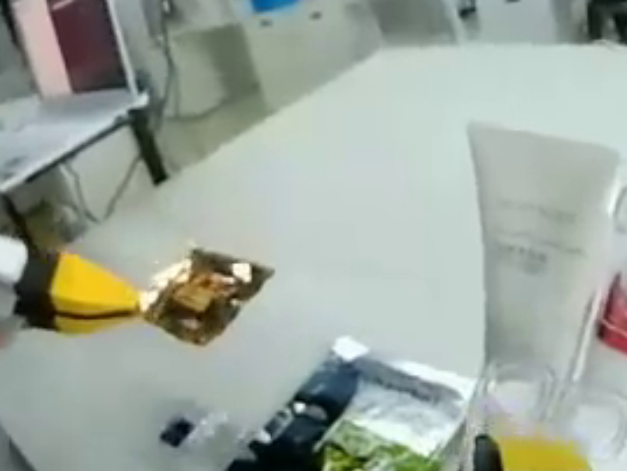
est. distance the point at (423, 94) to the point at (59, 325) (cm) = 74
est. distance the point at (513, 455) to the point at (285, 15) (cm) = 295
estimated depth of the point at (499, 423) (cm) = 15
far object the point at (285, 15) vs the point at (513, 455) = point at (285, 15)
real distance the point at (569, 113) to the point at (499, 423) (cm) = 63
